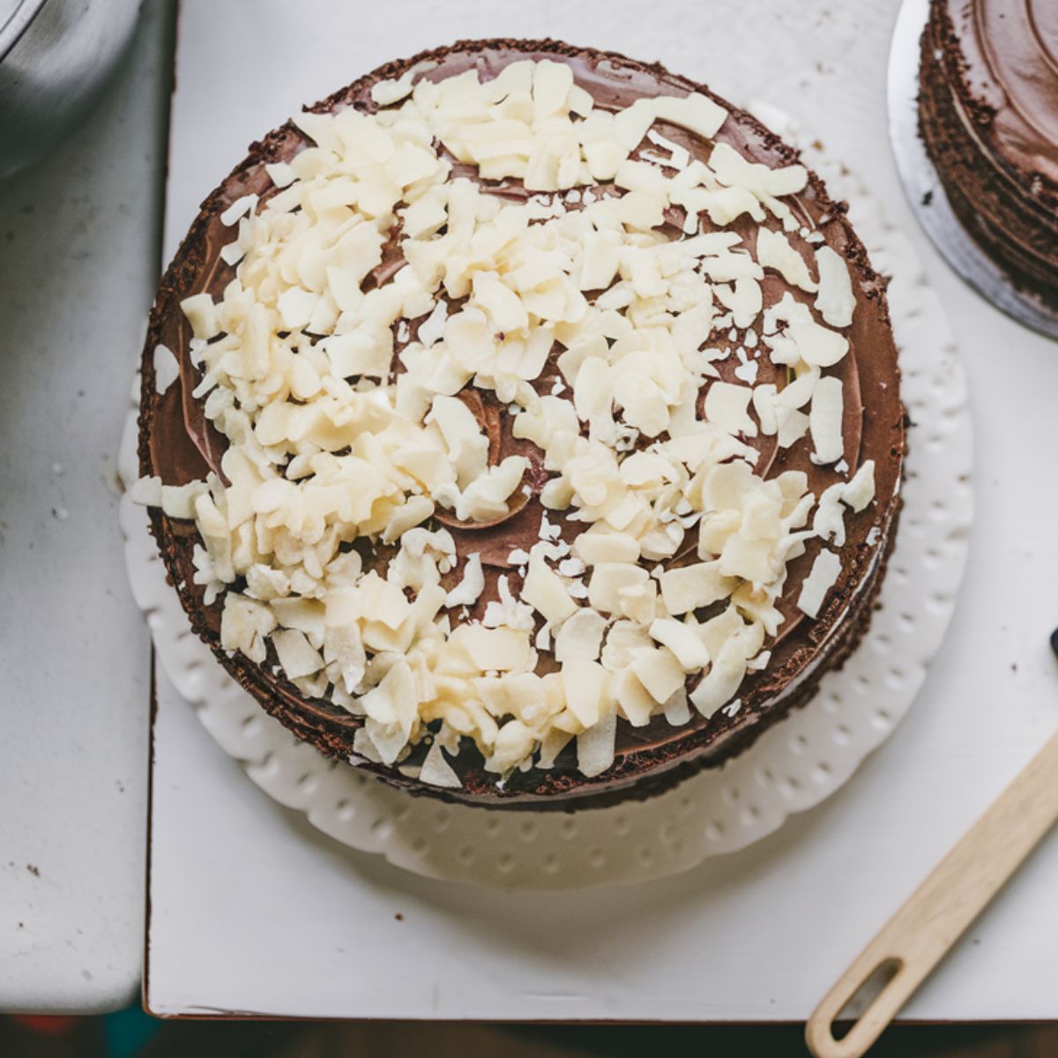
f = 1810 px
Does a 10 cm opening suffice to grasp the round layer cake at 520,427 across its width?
no
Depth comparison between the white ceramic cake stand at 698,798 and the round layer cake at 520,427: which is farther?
white ceramic cake stand
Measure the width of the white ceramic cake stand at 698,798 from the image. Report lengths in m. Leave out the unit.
0.228
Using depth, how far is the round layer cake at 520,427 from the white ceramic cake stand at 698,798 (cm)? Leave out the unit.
14.0
